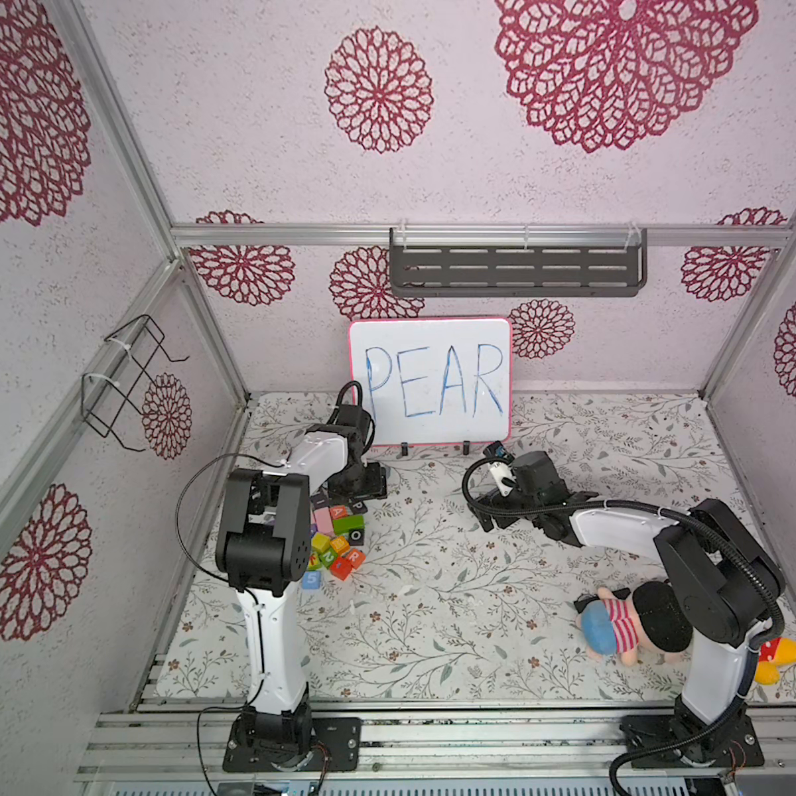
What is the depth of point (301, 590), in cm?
91.8
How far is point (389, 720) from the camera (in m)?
0.78
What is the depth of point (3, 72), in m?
0.61
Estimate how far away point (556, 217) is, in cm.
94.5
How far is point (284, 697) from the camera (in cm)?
63.5
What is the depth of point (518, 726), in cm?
78.2
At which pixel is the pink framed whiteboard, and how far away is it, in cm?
(425, 382), 107.0 cm
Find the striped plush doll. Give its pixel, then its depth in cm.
(643, 623), 80.6 cm
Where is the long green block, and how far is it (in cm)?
(342, 525), 99.5 cm
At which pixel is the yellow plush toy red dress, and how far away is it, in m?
(775, 653), 0.794 m
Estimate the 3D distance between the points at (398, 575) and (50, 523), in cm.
53.9
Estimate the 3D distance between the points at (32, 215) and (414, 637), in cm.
83.3
